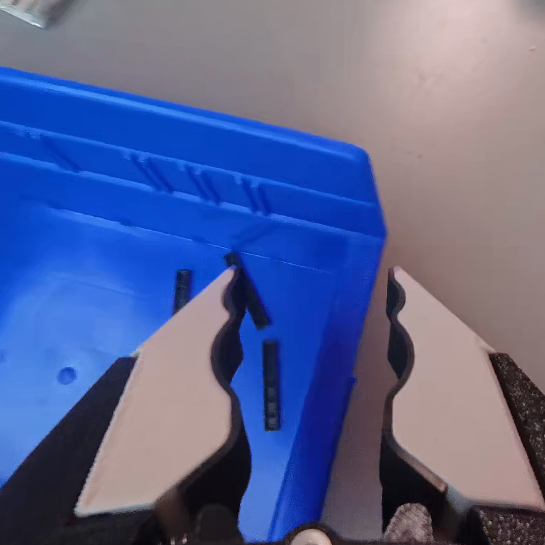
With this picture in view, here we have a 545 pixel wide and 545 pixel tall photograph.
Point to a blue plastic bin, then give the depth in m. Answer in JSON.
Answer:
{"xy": [22, 298], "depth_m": 0.240}

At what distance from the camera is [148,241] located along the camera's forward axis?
0.771 ft

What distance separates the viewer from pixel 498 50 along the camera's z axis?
23.4cm

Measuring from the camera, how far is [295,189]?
142mm

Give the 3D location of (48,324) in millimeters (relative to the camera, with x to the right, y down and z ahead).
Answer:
(-123, 32, 232)

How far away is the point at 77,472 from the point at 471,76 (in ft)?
0.91

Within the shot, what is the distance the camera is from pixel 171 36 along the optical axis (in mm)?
280

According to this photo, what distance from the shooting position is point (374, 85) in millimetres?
243

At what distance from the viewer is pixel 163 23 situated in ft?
0.93

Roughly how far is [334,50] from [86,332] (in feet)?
0.75

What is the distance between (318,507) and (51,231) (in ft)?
0.70

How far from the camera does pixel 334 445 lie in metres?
0.14

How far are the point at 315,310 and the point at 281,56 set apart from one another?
168mm

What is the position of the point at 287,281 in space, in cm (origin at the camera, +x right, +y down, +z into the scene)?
(1.1, 0.7, 21.3)

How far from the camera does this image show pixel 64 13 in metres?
0.30
